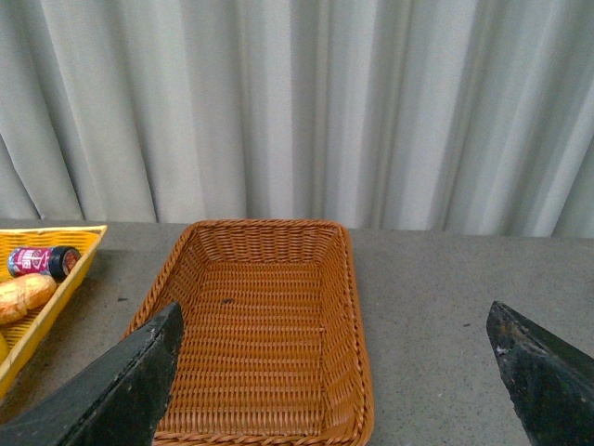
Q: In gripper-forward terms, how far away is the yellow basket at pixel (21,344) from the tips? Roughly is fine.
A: 8 inches
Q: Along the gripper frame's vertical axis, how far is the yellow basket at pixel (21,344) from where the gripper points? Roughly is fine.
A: Down 9 inches
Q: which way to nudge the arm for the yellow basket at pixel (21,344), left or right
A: Left
